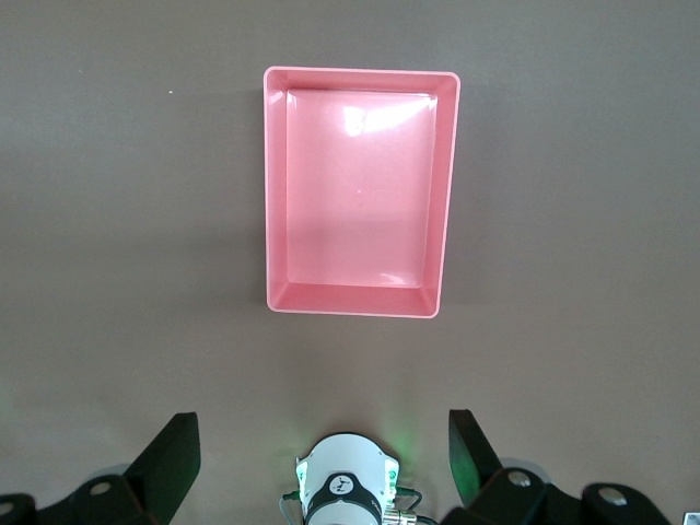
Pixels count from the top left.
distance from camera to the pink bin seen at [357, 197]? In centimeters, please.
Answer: Depth: 65.0 cm.
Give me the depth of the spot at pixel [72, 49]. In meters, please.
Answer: Around 0.605 m.
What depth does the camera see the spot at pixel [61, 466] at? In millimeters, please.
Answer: Close to 812 mm.
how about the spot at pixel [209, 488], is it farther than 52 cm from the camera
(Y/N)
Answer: Y.
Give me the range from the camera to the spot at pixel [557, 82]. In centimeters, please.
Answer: Approximately 59.4 cm.
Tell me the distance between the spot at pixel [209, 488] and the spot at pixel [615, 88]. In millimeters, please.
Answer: 969 mm or so.
